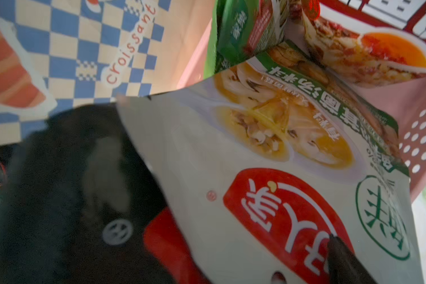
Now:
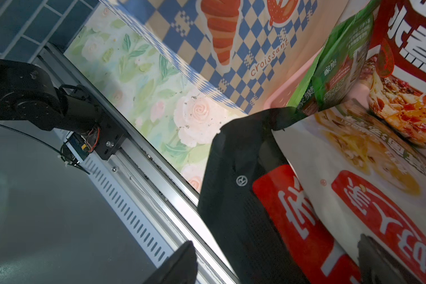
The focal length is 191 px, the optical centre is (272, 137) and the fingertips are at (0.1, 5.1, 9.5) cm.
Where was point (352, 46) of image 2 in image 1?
out of view
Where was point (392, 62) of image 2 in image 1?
out of view
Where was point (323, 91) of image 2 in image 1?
[245, 57]
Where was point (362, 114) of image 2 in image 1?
[296, 61]
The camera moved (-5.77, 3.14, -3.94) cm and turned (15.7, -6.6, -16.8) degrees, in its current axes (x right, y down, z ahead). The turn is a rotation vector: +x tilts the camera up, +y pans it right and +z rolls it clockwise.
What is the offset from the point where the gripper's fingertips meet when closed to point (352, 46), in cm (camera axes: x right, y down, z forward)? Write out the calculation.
Same point in image 1: out of view, so can't triangulate
Depth ≈ 22.0 cm
Right of the camera ≈ 9.1 cm
Down from the camera ≈ -9.8 cm
Offset = (right, down, depth) - fingertips = (9.1, -9.8, 22.0) - (0.1, 5.1, 9.5) = (9.0, -14.9, 12.5) cm
Would closing now pinch that exact spot? no
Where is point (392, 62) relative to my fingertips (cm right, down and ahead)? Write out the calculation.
Same point in image 1: out of view, so can't triangulate
Depth ≈ 20.5 cm
Right of the camera ≈ 12.9 cm
Down from the camera ≈ -7.5 cm
Offset = (right, down, depth) - fingertips = (12.9, -7.5, 20.5) - (0.1, 5.1, 9.5) = (12.8, -12.6, 11.0) cm
Would closing now pinch that exact spot? no
